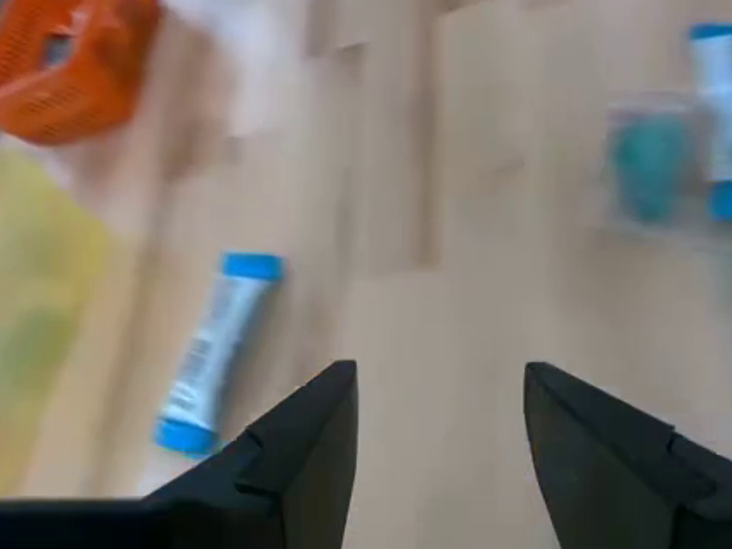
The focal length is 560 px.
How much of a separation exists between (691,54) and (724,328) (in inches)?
4.74

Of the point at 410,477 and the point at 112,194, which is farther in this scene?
the point at 112,194

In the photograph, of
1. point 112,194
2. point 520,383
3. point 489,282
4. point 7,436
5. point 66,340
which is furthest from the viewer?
point 112,194

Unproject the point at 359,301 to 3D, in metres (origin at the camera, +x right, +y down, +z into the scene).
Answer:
(-0.003, 0.012, 0.240)

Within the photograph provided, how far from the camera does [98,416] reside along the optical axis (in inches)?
10.91

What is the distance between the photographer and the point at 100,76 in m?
0.368

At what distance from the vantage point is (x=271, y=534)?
0.173ft

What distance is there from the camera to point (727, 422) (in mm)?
160

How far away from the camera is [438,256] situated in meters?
0.232

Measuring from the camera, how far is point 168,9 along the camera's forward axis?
0.442 metres

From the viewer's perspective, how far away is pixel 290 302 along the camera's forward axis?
25.6 cm

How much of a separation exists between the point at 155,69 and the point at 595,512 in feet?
1.383

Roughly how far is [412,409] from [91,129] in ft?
1.073

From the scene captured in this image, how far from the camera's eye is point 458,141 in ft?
0.838

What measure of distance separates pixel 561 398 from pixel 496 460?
0.360 feet

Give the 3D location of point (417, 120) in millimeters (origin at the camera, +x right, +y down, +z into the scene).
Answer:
(25, -75, 273)

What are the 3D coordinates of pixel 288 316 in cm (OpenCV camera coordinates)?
(-3.4, 1.9, 25.2)

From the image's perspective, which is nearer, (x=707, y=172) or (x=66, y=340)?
(x=707, y=172)

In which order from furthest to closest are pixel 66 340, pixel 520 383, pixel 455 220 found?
pixel 66 340, pixel 455 220, pixel 520 383

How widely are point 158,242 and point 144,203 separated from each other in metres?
0.038

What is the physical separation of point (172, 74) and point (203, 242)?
0.161 m

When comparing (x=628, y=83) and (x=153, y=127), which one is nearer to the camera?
(x=628, y=83)

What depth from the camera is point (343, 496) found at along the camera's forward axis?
8.7 cm
